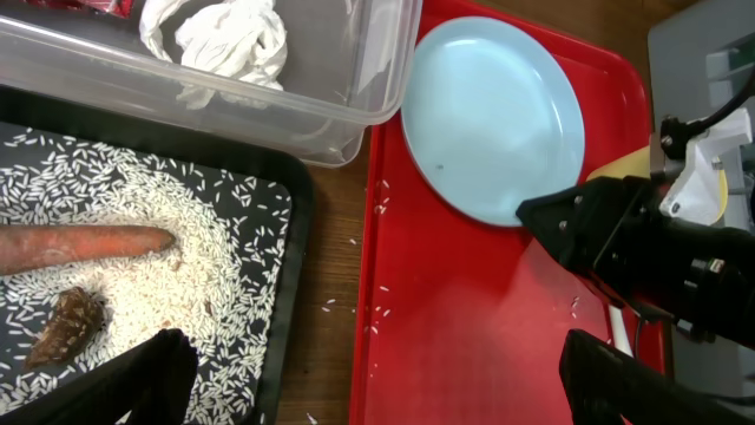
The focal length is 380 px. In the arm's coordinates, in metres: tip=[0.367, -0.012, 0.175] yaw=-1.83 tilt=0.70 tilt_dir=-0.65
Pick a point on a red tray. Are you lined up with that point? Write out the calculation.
Red tray: at (457, 355)
Spot straight below the gripper: (297, 309)
Gap right in the image ≈ 0.128 m
Gap up in the image ≈ -0.038 m
Image right, in the arm's axes = (cos(yaw), sin(yaw)) = (cos(-1.83), sin(-1.83)) = (-0.256, -0.967)
Image up, in the arm's axes = (-sin(yaw), cos(yaw)) = (0.967, -0.256)
Move = gap right × image right + gap up × image up = 0.128 × (-0.256, -0.967) + (-0.038) × (0.967, -0.256) = (-0.070, -0.114) m
New position = tip + move = (0.367, -0.012) + (-0.070, -0.114) = (0.297, -0.126) m
Distance to move = √((-0.070)² + (-0.114)²) = 0.134 m
Lined up (within 0.02 m)? 0.134 ≥ 0.02, so no
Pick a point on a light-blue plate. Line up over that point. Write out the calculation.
Light-blue plate: at (491, 116)
Spot straight below the gripper: (297, 309)
Gap right in the image ≈ 0.166 m
Gap up in the image ≈ 0.167 m
Image right, in the arm's axes = (cos(yaw), sin(yaw)) = (cos(-1.83), sin(-1.83)) = (-0.256, -0.967)
Image up, in the arm's axes = (-sin(yaw), cos(yaw)) = (0.967, -0.256)
Move = gap right × image right + gap up × image up = 0.166 × (-0.256, -0.967) + 0.167 × (0.967, -0.256) = (0.119, -0.203) m
New position = tip + move = (0.367, -0.012) + (0.119, -0.203) = (0.486, -0.215) m
Distance to move = √(0.119² + (-0.203)²) = 0.235 m
Already lined up (within 0.02 m)? 0.235 ≥ 0.02, so no
